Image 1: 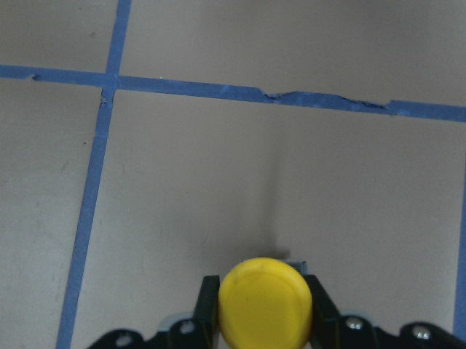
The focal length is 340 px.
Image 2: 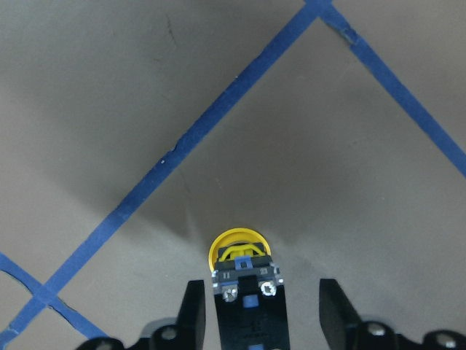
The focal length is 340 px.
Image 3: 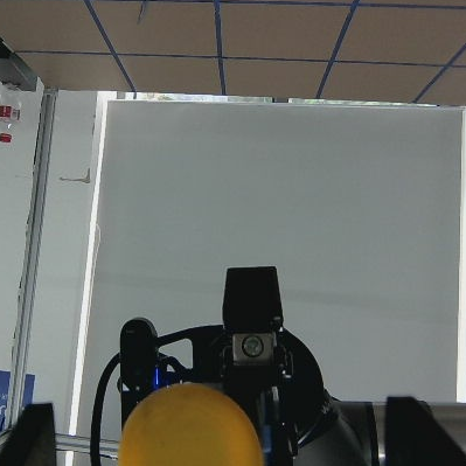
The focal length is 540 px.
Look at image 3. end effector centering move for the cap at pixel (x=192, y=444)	0.7cm left and 0.7cm down
